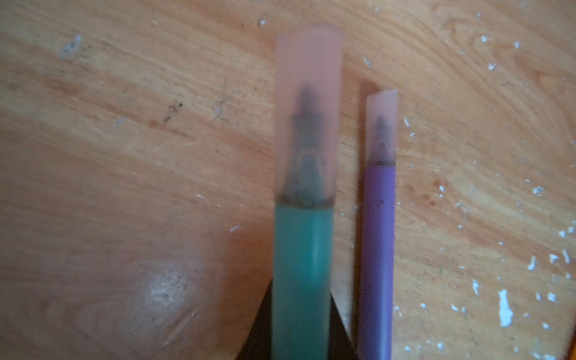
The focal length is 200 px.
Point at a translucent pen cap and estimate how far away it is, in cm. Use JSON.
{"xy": [381, 101], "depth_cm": 10.6}
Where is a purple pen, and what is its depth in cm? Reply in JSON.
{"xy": [376, 263], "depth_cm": 9.6}
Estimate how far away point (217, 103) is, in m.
0.100
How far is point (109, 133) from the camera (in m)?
0.090
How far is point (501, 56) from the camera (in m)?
0.135
